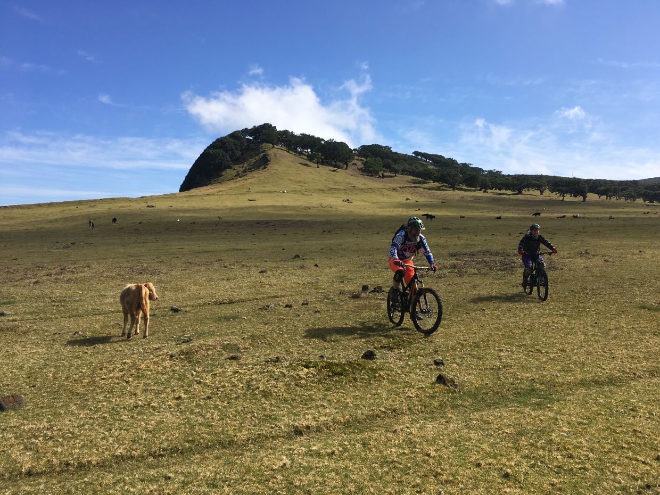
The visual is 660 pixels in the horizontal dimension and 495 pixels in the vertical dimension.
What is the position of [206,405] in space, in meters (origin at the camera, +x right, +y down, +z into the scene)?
(-1.82, 2.32, 5.84)

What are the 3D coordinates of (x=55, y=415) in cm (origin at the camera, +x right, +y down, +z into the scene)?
(-389, 238, 562)

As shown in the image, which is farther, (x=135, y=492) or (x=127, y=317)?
(x=127, y=317)

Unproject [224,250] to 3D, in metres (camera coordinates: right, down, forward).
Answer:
(-7.03, 0.23, 26.39)

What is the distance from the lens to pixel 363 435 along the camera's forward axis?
16.4 ft

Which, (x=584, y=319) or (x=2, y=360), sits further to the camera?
(x=584, y=319)

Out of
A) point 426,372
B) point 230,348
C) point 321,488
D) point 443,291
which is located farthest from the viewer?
point 443,291

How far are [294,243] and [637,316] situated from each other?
22908mm

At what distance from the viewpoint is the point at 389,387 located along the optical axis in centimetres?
630

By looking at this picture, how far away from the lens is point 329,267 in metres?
19.2

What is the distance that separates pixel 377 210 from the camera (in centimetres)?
6184

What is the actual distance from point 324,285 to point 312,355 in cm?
754

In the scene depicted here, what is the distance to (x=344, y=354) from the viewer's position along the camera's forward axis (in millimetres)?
7773

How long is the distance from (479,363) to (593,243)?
2406cm

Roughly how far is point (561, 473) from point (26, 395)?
755 centimetres

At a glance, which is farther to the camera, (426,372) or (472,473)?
(426,372)

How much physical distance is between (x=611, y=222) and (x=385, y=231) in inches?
1005

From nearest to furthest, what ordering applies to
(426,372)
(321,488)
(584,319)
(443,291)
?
(321,488) < (426,372) < (584,319) < (443,291)

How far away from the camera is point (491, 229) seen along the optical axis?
1470 inches

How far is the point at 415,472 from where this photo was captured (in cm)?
425

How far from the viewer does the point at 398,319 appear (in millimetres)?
10039

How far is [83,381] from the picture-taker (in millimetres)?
6746

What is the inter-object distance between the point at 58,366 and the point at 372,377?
584 centimetres
